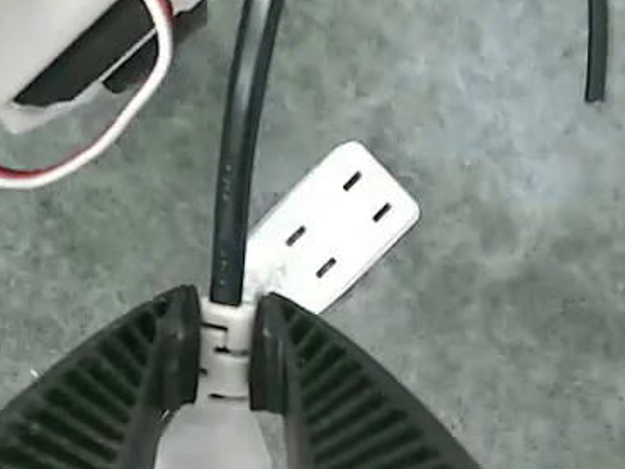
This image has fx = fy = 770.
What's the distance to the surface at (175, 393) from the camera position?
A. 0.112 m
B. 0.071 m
A.
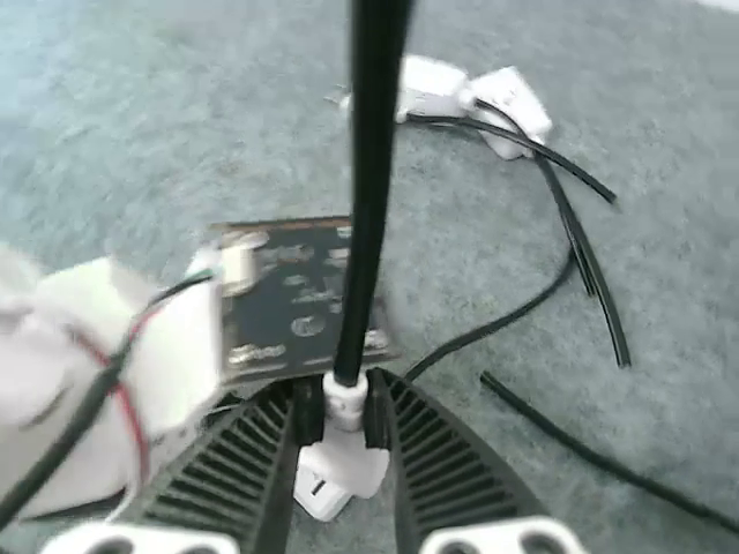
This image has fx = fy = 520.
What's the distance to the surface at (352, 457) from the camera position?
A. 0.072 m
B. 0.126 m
B.
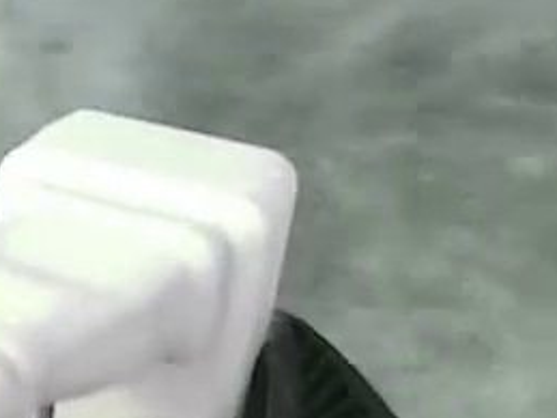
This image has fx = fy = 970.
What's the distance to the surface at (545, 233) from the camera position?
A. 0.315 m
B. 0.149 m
B.
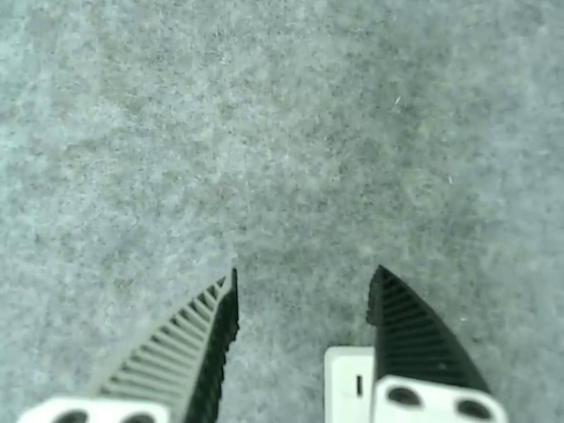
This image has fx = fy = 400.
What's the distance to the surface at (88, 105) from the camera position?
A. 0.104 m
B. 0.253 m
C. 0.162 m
C.
